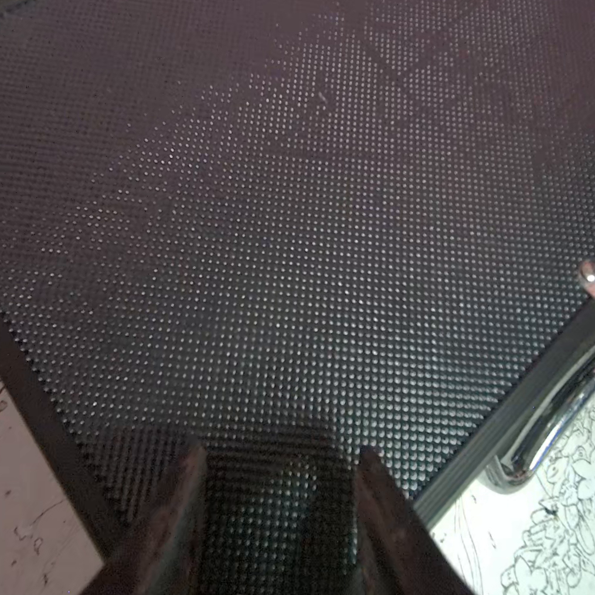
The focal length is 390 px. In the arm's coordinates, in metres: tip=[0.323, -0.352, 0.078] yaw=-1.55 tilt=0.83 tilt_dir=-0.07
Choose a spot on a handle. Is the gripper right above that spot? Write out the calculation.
Handle: pixel (513, 465)
Going straight down, the gripper lands at: (281, 465)
Error right in the picture ≈ 0.096 m
Error up in the picture ≈ -0.009 m
Picture right, in the arm's axes = (cos(yaw), sin(yaw)) = (cos(-1.55), sin(-1.55)) = (0.021, -1.000)
Picture up, in the arm's axes = (-sin(yaw), cos(yaw)) = (1.000, 0.021)
Move = error right × picture right + error up × picture up = 0.096 × (0.021, -1.000) + (-0.009) × (1.000, 0.021) = (-0.007, -0.096) m
Target = tip + move = (0.323, -0.352) + (-0.007, -0.096) = (0.316, -0.448) m
Length of the move = √((-0.007)² + (-0.096)²) = 0.096 m
Lined up (within 0.02 m)? 0.096 ≥ 0.02, so no
